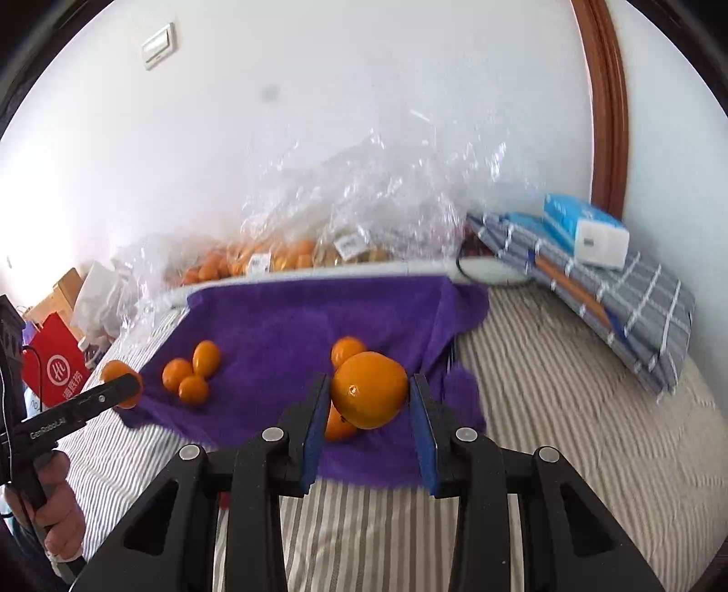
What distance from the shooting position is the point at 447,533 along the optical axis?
0.13 m

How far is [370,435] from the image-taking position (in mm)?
192

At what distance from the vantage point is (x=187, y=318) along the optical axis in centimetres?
31.8

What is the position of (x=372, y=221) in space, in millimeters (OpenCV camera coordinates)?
(7, -119, 368)

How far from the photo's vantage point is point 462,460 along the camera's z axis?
6.8cm

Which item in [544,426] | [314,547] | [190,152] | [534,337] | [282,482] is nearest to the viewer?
[282,482]

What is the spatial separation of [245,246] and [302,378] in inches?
12.50

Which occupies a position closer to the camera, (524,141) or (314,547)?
(314,547)

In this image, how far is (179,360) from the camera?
25.5 centimetres

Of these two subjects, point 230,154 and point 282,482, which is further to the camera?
point 230,154

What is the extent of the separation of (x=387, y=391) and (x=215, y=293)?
338 mm

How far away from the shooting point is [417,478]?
14.9cm

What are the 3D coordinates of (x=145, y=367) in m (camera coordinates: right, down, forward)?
(-0.260, 0.069, 0.246)

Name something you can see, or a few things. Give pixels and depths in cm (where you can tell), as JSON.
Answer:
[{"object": "red paper bag", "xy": [55, 369]}, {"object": "blue-white pack", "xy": [587, 227], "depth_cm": 25.1}]

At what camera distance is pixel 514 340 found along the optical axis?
0.25 metres

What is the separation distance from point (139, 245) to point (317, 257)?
12.01 inches

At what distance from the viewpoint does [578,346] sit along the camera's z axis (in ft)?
0.74
